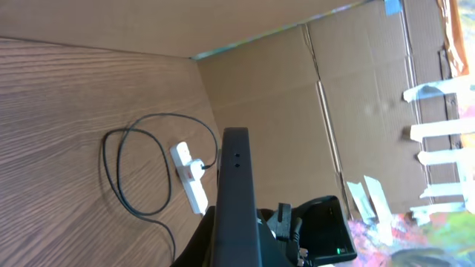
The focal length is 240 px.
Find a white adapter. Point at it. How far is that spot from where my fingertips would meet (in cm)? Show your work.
Where the fingertips would meet: at (235, 219), depth ≈ 9.5 cm
White adapter: at (188, 166), depth ≈ 63.3 cm
Ahead = object depth − fingertip depth = 63.3 − 9.5 = 53.8 cm
Right of the fingertips ≈ -12.8 cm
Down from the fingertips ≈ 5.1 cm
Total distance = √(ahead² + right² + down²) = √(53.8² + (-12.8)² + 5.1²) = 55.5 cm
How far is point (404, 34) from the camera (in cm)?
80.0
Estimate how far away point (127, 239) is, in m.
0.441
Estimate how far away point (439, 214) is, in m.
0.938
